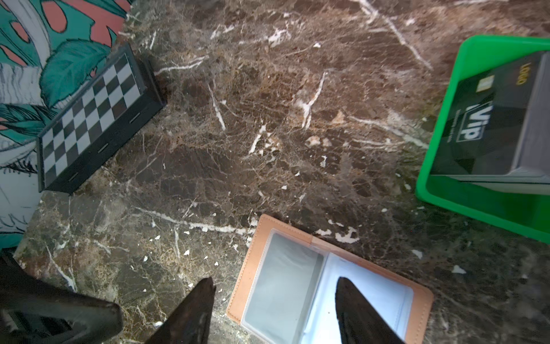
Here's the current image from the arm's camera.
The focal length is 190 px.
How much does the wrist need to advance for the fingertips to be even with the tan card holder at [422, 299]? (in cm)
~3.3 cm.
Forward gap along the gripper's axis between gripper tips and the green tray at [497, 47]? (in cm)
~11.1 cm.
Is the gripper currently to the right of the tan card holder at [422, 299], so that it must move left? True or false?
False.
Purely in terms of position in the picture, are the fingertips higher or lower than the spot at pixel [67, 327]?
Higher.
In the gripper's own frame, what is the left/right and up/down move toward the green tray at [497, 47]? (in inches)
Right by 6.9 in, up by 4.2 in.
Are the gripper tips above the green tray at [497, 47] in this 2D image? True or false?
False.
